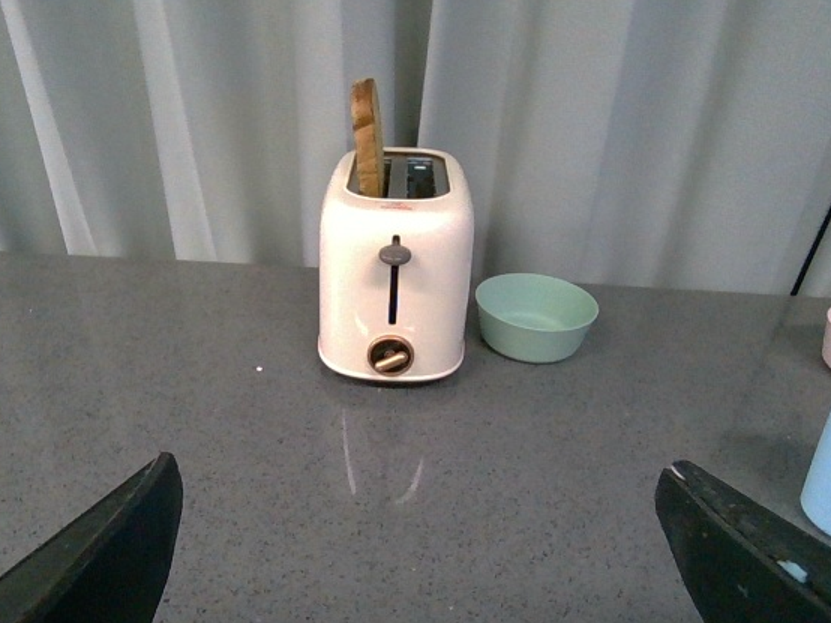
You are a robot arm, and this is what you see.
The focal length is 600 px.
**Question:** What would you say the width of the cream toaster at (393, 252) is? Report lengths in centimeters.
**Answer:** That'd be about 12.4 cm.

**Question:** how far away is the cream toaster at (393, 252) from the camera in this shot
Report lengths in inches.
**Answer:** Around 17.5 in.

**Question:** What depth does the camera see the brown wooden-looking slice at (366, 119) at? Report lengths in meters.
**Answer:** Roughly 0.501 m.

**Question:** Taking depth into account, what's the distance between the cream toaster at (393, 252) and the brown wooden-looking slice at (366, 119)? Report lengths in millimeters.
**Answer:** Around 135 mm, point to point.

